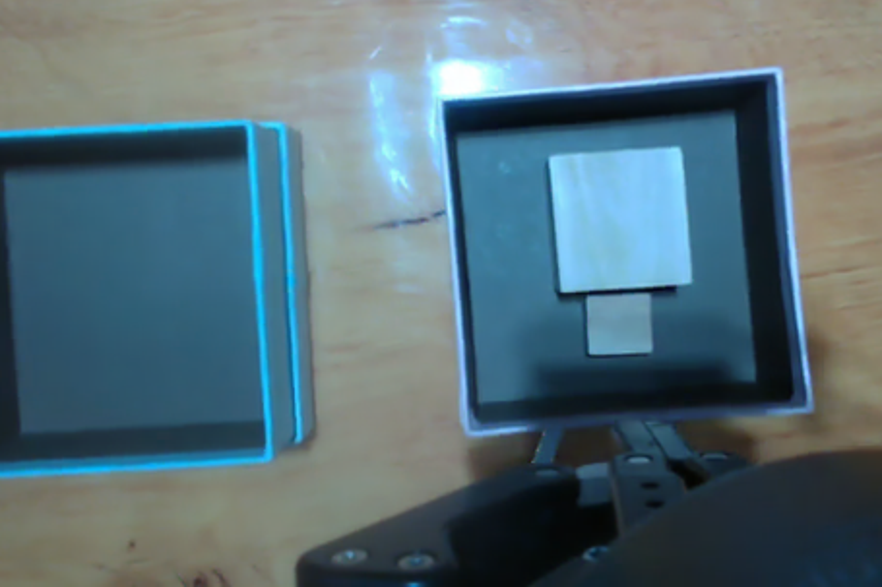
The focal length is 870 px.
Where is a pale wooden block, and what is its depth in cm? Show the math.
Location: (619, 188)
Edge pixels: (615, 151), (626, 290)
Size in the image = sqrt((626 - 615)^2 + (290 - 151)^2) = 139 px
Real size: about 6.0 cm
Depth = focal length * real size / size in the image = 870 * 6.0 / 139 = 37.6 cm
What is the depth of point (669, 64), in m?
0.446
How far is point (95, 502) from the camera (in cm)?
44.8
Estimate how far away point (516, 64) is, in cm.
44.6
